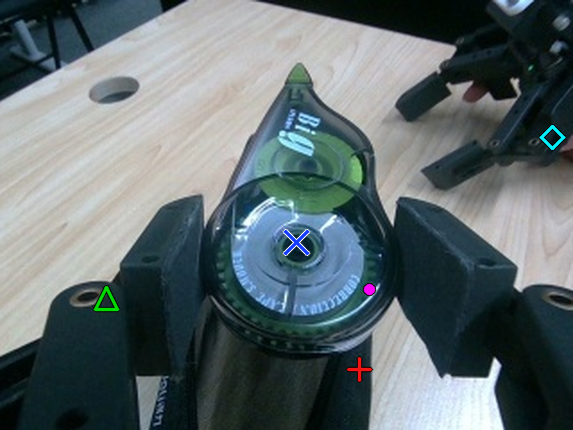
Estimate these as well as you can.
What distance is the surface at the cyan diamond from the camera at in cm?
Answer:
23.5
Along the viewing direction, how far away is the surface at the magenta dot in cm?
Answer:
9.2
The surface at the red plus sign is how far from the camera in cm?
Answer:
13.1
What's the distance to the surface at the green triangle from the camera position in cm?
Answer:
6.6
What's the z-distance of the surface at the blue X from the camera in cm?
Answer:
9.3
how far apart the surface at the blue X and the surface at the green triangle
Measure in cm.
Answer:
4.4
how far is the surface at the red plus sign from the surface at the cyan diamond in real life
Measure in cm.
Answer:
19.3
